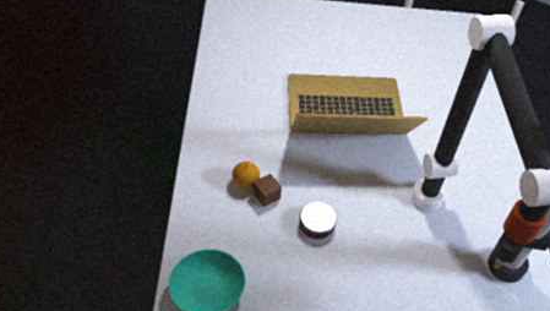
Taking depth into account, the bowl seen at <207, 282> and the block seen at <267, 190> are 0.25m apart.
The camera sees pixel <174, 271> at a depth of 1.29m.
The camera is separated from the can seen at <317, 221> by 1.38m.
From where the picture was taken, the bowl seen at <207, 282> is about 1.31m away.
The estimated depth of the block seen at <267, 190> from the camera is 1.41m.
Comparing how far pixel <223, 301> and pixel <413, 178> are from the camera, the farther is pixel <413, 178>.
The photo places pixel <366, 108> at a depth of 1.65m.
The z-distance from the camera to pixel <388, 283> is 1.32m.
